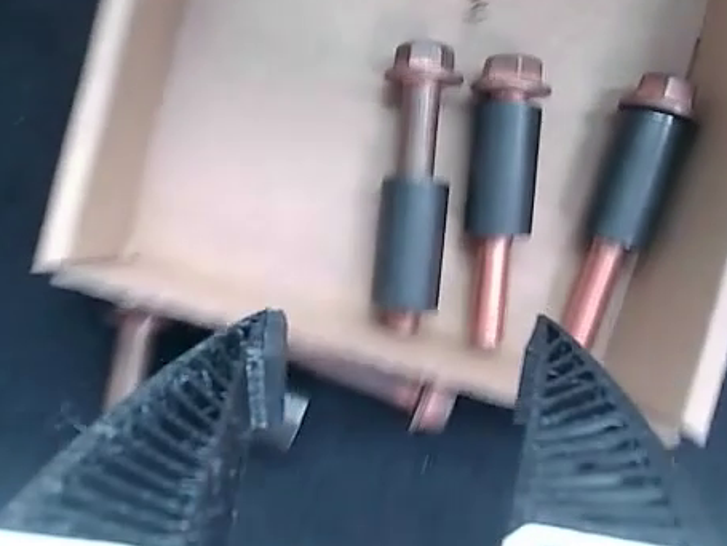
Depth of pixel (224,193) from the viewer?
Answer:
0.186 meters from the camera.
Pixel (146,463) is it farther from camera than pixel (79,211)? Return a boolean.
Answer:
false
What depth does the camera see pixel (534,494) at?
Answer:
0.096 meters or so.
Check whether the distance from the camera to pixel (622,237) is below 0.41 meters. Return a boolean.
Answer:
true
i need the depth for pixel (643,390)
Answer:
Close to 0.180 meters.
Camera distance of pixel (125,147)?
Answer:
It's about 0.167 meters away.
